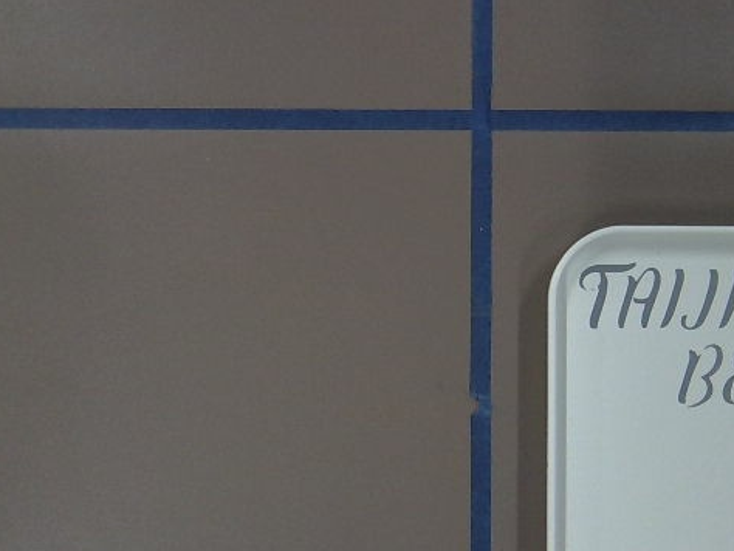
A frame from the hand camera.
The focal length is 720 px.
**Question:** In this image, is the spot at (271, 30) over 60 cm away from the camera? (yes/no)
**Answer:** no

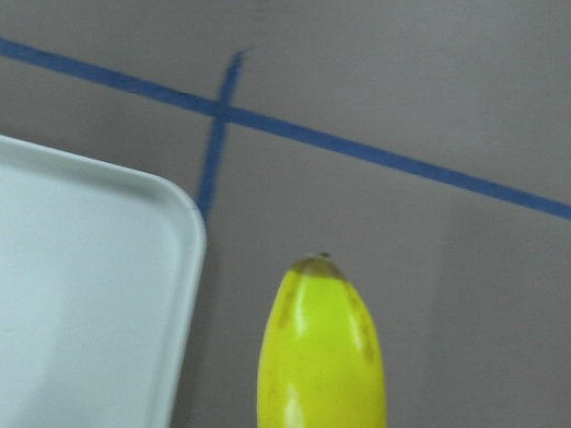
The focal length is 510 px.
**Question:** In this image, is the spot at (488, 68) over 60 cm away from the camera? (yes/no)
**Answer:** no

